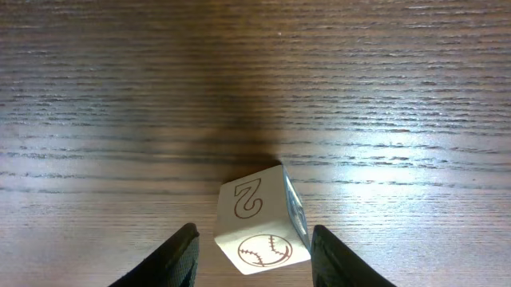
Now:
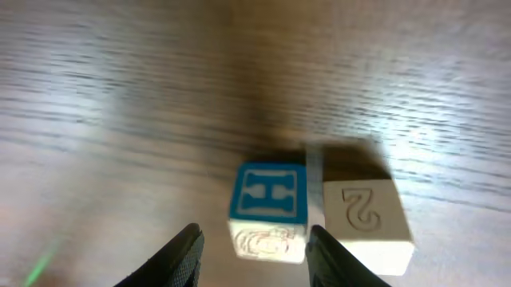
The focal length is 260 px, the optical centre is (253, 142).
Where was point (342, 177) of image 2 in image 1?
[241, 171]
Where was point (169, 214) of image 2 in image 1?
[88, 247]
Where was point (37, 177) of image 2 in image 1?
out of view
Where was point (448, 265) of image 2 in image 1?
[388, 257]
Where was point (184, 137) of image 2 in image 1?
[72, 152]
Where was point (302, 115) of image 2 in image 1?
[174, 108]
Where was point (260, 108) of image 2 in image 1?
[133, 106]
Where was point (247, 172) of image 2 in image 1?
moved
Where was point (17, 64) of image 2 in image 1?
out of view
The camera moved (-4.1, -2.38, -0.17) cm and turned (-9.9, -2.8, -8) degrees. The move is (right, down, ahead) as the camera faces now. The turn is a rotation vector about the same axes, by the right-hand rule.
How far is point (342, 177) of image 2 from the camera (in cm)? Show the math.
In image 1: (241, 171)
Lens distortion: small
With the camera's turn undone = (241, 171) rotated by (9.9, 2.8, 8) degrees = (253, 125)
Disparity in x = 253 - 342 = -89 px
Pixels from centre = 253 - 253 = 0 px
Depth = (focal length * move right - pixels from centre * move ahead) / disparity = (260 * (-4.1) - 0 * (-0.17)) / (-89) = (-1066 - 0) / (-89) = -1066 / (-89) = 12.0 cm
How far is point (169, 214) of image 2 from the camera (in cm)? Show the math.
In image 1: (88, 247)
Lens distortion: small
With the camera's turn undone = (88, 247) rotated by (9.9, 2.8, 8) degrees = (103, 175)
Disparity in x = 103 - 169 = -66 px
Pixels from centre = 103 - 253 = -150 px
Depth = (focal length * move right - pixels from centre * move ahead) / disparity = (260 * (-4.1) - (-150) * (-0.17)) / (-66) = (-1066 - 25.5) / (-66) = -1091.5 / (-66) = 16.5 cm
